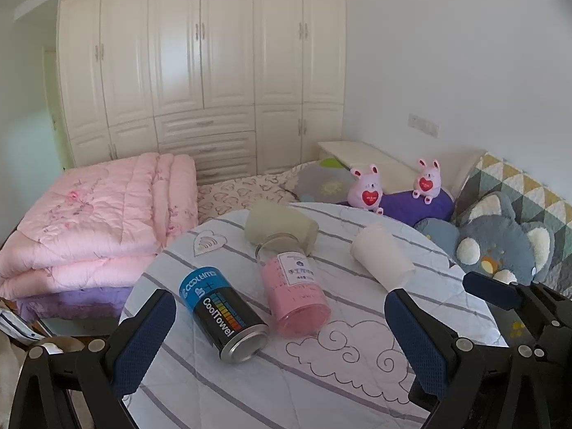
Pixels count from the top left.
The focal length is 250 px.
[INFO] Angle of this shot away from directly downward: 58°
